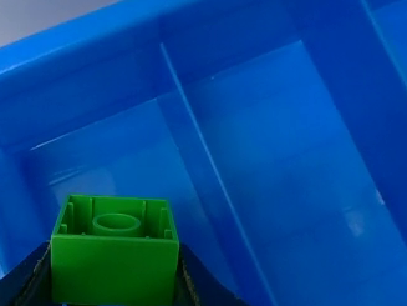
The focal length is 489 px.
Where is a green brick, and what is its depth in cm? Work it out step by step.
Location: (115, 246)
Edge pixels: (49, 251), (179, 256)
Span in pixels = √((179 − 49)² + (256 − 251)²) = 130 px
Physical span ≈ 3.2 cm
Depth = focal length × physical span ÷ span in pixels = 489 × 3.2 ÷ 130 = 12.0 cm
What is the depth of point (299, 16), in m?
0.217
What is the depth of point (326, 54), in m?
0.233
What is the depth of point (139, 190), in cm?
24.2
